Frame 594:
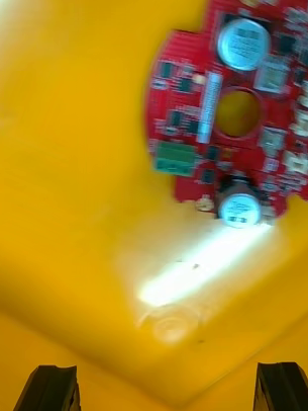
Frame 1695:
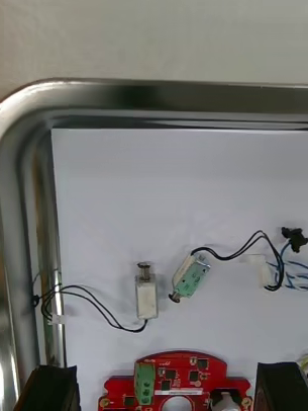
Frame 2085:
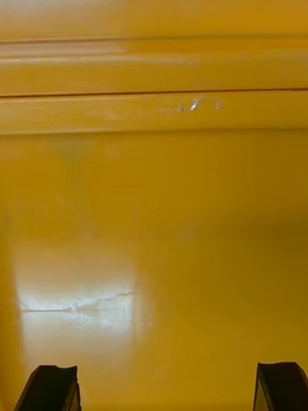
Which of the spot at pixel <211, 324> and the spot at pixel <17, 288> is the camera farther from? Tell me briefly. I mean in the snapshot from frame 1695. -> I think the spot at pixel <211, 324>.
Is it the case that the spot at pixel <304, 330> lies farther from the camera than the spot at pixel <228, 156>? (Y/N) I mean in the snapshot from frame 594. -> Y.
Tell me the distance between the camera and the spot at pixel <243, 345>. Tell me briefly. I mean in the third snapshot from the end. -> I'd say 23.3 cm.
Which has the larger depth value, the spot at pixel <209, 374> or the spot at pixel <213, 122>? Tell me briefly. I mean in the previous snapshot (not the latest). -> That's the spot at pixel <209, 374>.
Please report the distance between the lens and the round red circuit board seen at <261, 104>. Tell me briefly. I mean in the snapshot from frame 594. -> Maybe 15.3 cm.
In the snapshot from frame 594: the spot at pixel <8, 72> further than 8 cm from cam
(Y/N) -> Y.
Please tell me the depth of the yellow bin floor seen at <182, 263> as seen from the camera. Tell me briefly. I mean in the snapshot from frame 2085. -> It's roughly 26.1 cm from the lens.
